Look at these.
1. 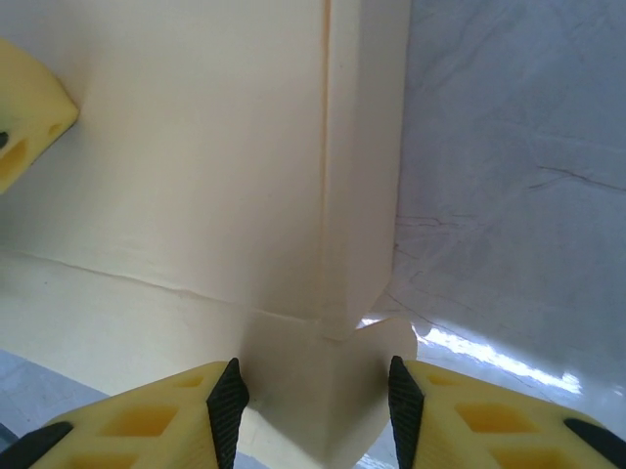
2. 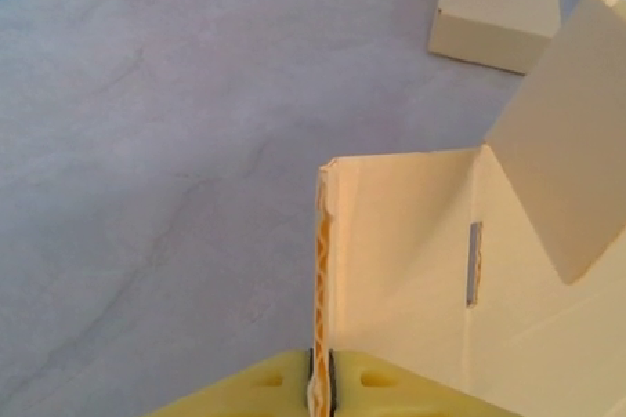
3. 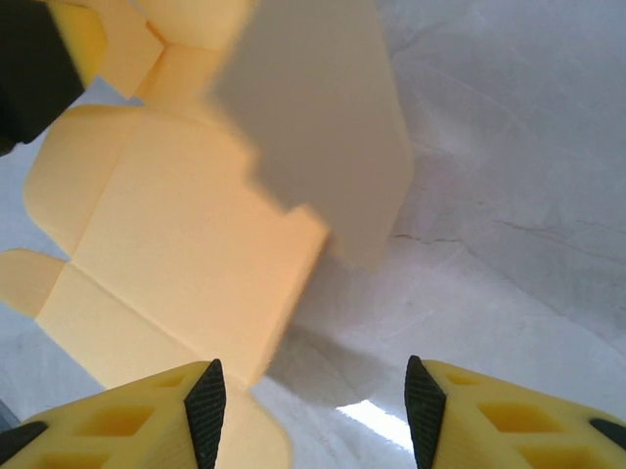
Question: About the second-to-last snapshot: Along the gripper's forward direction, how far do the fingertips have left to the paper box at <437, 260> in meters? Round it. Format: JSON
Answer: {"result_m": 0.03}

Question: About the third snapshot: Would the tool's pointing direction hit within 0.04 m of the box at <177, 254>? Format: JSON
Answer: {"result": false}

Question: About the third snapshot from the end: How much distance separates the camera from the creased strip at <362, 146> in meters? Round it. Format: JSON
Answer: {"result_m": 0.08}

